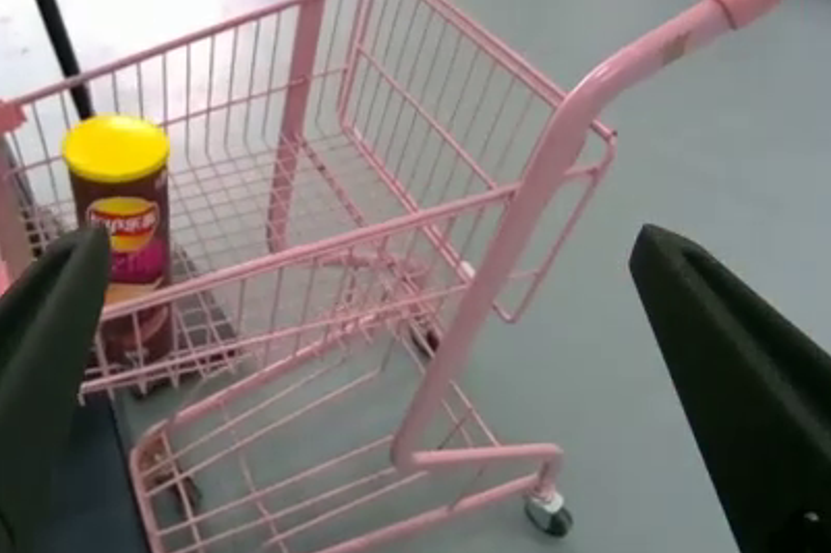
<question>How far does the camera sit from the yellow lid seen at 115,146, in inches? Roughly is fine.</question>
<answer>Maybe 18 inches.</answer>
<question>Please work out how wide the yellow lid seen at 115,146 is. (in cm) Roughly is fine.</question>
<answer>It's about 7 centimeters across.</answer>
